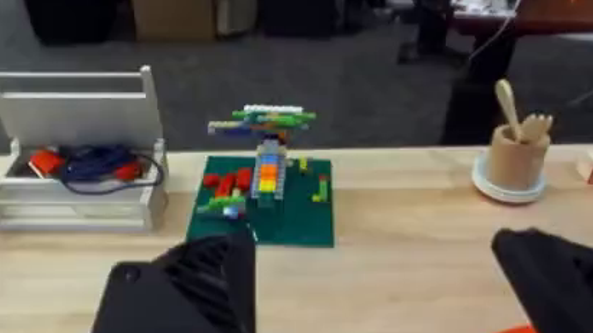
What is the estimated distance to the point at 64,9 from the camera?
118.07 inches

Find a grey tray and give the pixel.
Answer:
(74, 167)

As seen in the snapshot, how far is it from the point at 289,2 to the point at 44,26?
1.453 m

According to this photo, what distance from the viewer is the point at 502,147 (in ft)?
1.993

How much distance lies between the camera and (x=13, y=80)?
0.582 meters

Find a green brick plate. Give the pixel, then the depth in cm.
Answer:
(269,196), 52.7 cm

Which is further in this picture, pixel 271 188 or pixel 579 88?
pixel 579 88

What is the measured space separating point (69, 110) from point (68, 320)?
0.242 m

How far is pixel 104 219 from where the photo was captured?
0.568 metres

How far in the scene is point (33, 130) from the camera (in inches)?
23.77

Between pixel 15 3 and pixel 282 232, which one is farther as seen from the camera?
pixel 15 3

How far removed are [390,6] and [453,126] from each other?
2.064 m

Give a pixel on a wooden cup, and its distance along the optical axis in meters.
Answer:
(514, 160), 0.605 meters

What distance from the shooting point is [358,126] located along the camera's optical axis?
243.8 cm

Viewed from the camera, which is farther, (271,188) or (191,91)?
(191,91)

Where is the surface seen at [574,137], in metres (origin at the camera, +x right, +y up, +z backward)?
(1.209, 0.121, -2.403)

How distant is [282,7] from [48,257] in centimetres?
287.1

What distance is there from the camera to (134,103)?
1.906 feet

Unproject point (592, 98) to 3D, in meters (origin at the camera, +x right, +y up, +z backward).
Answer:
(1.427, 0.322, -2.691)

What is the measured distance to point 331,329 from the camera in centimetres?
47.6
